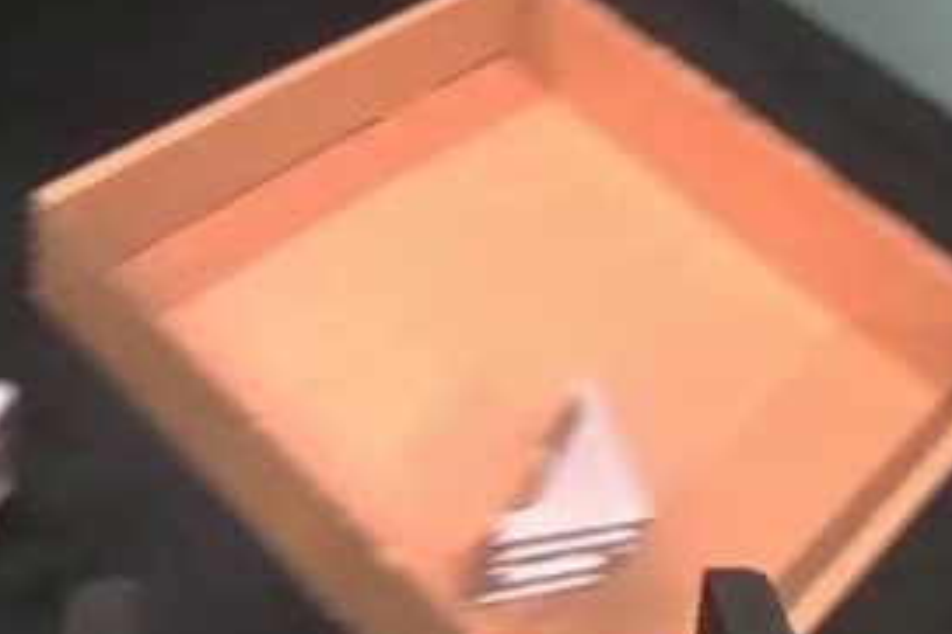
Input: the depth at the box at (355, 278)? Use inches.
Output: ~15.8 in.
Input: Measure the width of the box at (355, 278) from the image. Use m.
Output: ~0.200 m.
